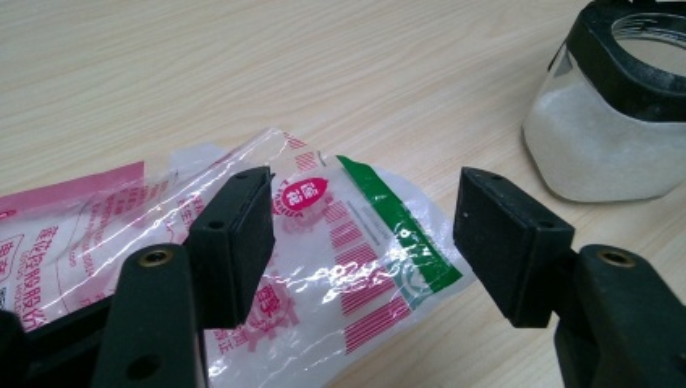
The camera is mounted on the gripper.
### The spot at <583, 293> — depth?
65 millimeters

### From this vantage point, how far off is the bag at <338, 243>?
145 millimeters

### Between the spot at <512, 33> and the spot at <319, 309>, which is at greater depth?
the spot at <512, 33>

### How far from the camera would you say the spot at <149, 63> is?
295 millimeters

